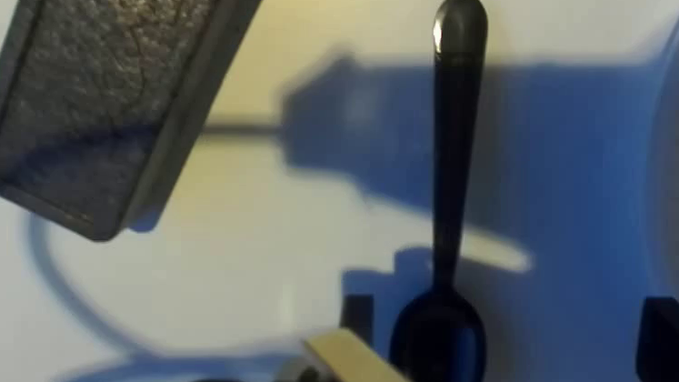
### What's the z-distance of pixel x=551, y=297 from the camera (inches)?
9.4 in

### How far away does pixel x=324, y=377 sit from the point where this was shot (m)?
0.115 m

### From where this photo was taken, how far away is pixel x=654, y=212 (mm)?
217 mm

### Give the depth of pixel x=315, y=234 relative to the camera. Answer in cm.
24.3 cm

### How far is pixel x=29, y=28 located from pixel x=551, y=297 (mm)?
191 mm

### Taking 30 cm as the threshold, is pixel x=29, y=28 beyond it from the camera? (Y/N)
N

